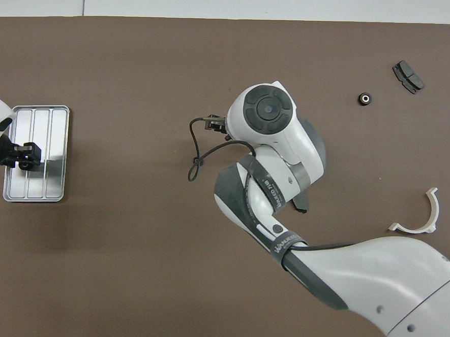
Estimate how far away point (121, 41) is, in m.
0.92
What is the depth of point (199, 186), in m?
0.87
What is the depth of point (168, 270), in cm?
84.4
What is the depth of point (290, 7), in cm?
94.0
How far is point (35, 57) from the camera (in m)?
0.92
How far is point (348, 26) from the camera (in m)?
0.93
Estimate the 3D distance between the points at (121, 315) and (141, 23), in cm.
73.8
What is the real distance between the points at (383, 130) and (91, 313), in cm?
84.7
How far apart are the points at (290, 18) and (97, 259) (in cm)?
79.2
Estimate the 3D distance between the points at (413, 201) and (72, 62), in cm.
93.3
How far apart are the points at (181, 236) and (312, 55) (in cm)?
57.8
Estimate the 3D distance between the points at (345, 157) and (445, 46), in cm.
41.0
